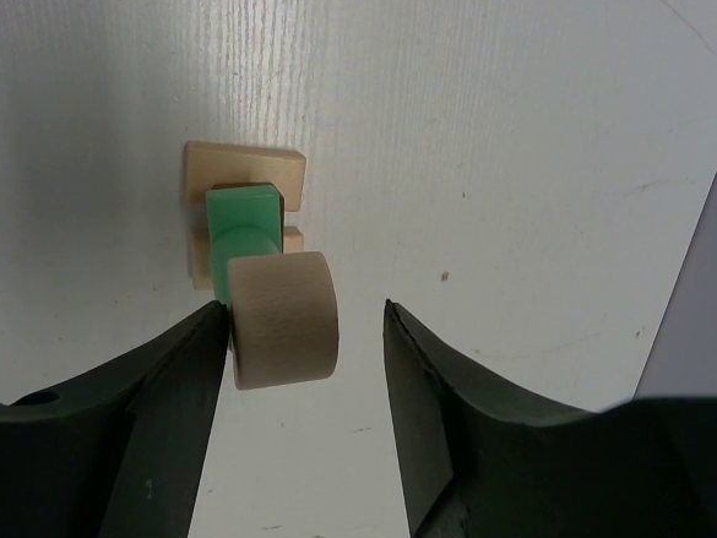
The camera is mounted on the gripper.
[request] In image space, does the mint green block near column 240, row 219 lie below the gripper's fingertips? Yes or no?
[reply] no
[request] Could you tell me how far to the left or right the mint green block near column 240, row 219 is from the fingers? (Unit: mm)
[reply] left 30 mm
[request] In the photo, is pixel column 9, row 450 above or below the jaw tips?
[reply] below
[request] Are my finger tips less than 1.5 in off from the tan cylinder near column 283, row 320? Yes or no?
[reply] yes
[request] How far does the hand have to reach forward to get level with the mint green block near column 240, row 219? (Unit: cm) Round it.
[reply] 6 cm
